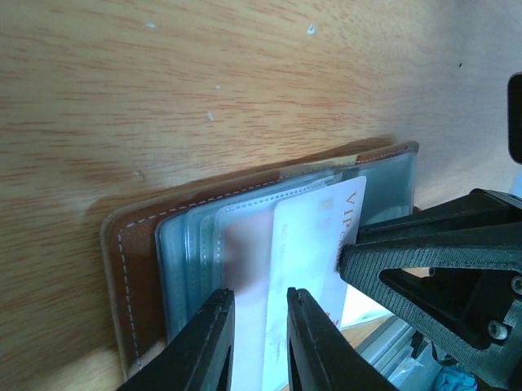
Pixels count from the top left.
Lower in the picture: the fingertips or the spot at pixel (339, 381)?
The spot at pixel (339, 381).
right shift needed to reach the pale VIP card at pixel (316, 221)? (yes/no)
yes
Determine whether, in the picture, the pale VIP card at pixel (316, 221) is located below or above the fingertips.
Above.
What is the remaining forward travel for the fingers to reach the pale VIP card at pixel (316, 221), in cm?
Roughly 3.0 centimeters.
